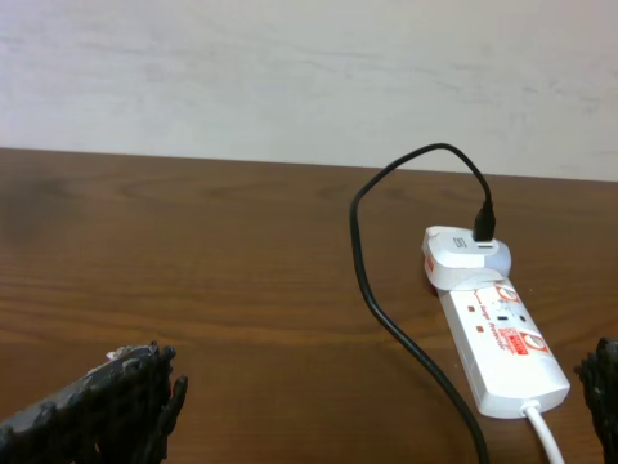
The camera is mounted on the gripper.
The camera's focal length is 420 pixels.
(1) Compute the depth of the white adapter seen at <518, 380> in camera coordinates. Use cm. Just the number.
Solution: 27.4
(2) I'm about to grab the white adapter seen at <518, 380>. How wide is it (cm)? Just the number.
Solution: 6.3
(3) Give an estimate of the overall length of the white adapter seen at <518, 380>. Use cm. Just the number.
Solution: 15.9
